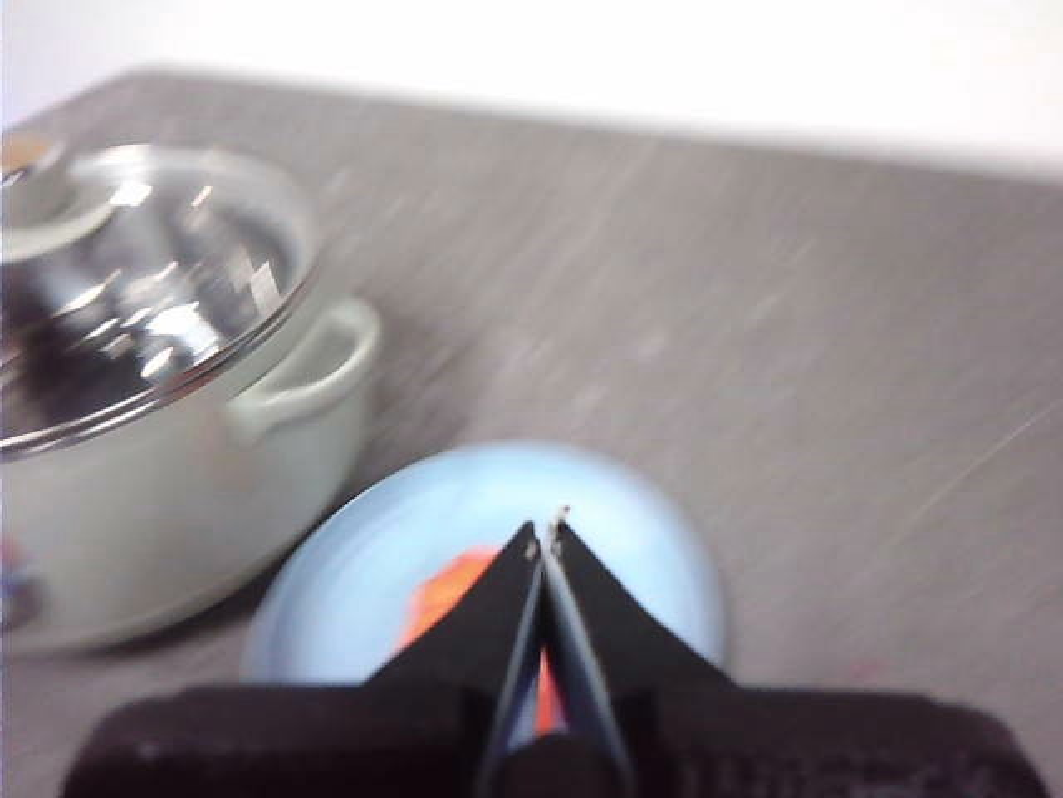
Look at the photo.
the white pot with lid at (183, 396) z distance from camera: 286 millimeters
